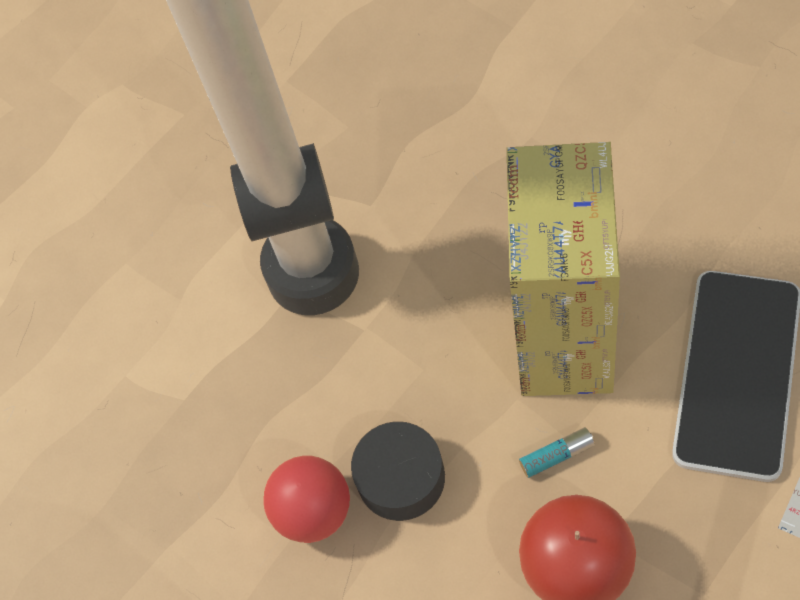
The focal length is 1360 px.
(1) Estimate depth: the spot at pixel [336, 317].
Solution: Roughly 981mm.
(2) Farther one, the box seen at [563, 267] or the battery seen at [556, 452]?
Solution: My answer is the battery.
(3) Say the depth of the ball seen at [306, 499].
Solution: I'd say 863mm.
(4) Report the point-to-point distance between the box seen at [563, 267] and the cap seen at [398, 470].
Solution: roughly 197mm
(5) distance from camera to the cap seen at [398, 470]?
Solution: The cap seen at [398, 470] sits about 893mm away.
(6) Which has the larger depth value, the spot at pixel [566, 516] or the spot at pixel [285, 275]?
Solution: It would be the spot at pixel [285, 275].
